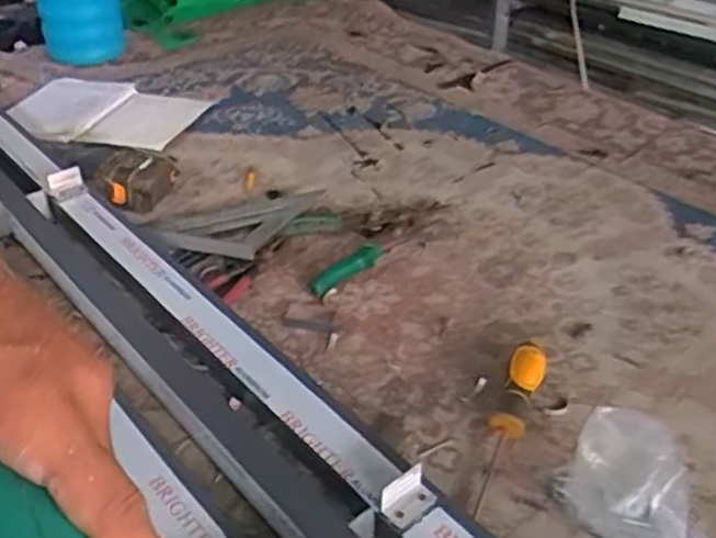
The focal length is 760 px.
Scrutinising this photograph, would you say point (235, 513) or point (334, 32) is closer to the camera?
point (235, 513)

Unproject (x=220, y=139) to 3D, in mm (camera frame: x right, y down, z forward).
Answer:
(-208, -195, 1142)

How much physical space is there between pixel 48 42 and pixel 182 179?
567 mm

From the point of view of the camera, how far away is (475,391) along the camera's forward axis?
2.279 ft

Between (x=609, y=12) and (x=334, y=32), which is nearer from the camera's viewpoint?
(x=334, y=32)

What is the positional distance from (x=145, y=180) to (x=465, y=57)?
2.471ft

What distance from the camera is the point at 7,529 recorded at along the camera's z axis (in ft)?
0.838

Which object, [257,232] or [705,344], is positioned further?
[257,232]

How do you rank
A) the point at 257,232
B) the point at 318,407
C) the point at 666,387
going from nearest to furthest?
the point at 318,407
the point at 666,387
the point at 257,232

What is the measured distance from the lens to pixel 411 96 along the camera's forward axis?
4.249 ft

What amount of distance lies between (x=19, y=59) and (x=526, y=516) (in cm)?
120.3

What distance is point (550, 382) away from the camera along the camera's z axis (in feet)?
2.350

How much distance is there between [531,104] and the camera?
50.50 inches

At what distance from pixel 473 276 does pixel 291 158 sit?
374 mm

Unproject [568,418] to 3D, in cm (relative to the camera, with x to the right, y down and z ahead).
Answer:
(18.6, 13.3, 67.3)

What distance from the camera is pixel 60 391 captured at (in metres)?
0.266

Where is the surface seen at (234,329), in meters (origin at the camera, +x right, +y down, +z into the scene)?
(-0.117, 0.057, 0.709)

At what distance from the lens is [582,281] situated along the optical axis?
84.9cm

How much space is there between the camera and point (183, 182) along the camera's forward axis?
1.019 metres

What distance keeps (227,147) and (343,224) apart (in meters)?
0.288

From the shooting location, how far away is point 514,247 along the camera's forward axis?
905 millimetres

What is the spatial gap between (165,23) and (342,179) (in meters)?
0.711

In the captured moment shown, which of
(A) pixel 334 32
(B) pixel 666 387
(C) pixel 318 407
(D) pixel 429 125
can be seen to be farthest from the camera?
(A) pixel 334 32
